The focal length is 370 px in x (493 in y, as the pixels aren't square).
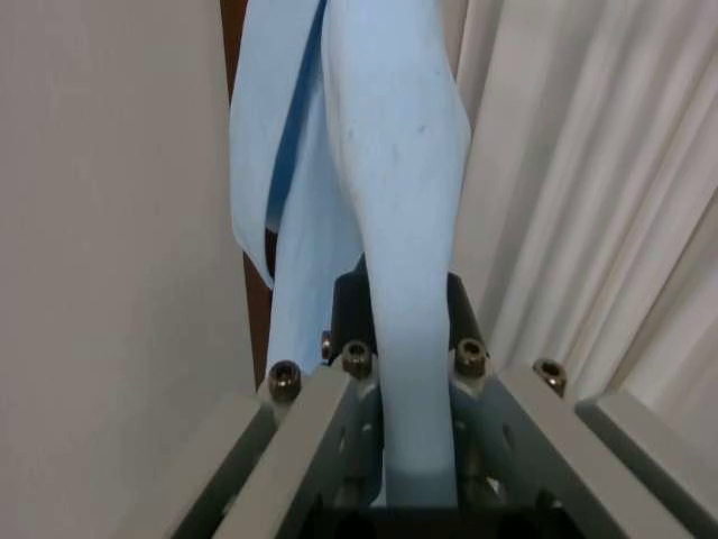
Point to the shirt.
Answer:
(393, 145)

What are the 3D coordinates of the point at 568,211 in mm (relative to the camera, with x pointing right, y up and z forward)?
(295, 63, 502)

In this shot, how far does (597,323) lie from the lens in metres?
0.521

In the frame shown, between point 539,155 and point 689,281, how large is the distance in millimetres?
212

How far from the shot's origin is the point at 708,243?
41.9 centimetres

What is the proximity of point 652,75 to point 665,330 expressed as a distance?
0.243 meters

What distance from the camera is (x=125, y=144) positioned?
0.282m

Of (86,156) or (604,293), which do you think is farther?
(604,293)

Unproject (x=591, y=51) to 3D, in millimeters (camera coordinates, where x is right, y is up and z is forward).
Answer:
(286, 201, 436)

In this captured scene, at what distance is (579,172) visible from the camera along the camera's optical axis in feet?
1.578

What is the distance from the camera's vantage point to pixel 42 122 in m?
0.245

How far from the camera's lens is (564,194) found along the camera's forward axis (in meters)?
0.500

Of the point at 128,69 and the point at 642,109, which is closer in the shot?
the point at 128,69

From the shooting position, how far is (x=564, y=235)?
514mm

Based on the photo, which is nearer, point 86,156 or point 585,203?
point 86,156

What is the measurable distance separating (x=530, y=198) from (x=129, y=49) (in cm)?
50.3

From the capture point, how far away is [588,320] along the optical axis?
0.527 meters

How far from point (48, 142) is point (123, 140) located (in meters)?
0.046
